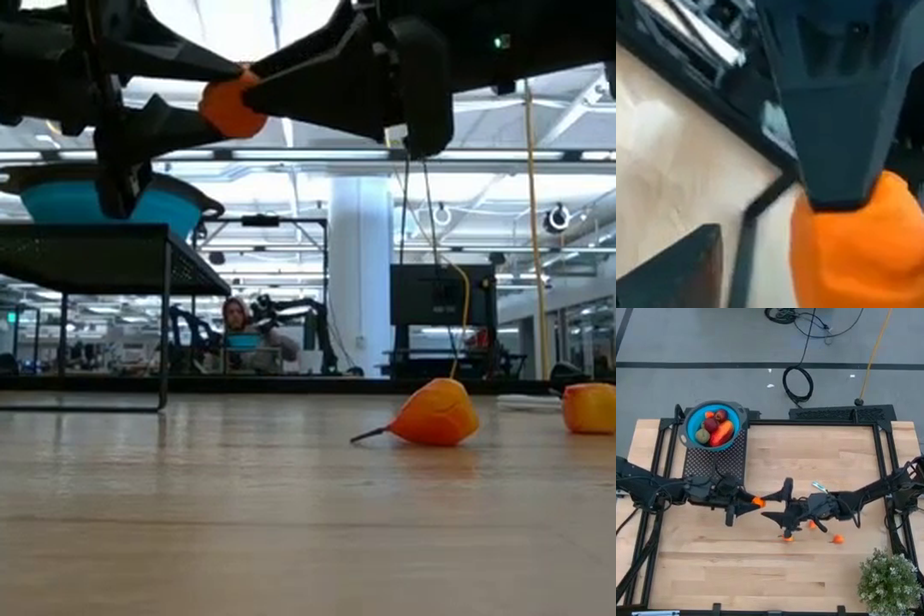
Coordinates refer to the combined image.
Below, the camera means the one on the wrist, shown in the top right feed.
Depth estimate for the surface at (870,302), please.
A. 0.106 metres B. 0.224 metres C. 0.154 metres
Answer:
A. 0.106 metres
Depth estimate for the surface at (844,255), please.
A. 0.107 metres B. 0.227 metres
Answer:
A. 0.107 metres
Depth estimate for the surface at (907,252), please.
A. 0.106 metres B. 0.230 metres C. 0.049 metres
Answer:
A. 0.106 metres
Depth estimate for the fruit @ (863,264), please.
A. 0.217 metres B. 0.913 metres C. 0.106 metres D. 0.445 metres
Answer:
C. 0.106 metres
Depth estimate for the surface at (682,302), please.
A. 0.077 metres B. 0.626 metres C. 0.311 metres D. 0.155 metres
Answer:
A. 0.077 metres
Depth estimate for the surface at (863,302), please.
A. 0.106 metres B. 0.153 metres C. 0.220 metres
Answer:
A. 0.106 metres
